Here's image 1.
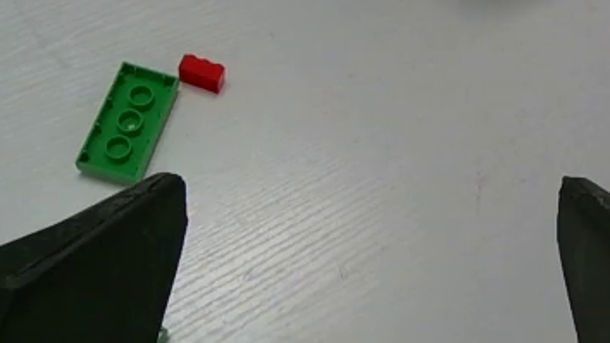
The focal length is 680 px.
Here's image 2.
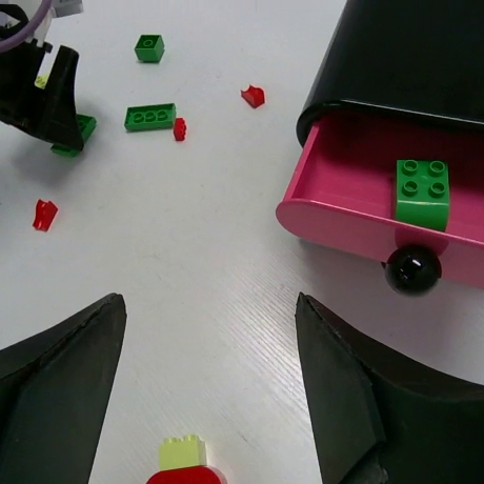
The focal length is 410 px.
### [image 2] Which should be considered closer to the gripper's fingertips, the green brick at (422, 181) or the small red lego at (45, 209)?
the green brick

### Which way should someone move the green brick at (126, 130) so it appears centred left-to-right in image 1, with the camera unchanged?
right

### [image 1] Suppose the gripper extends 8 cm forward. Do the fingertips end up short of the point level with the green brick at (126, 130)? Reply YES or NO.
YES

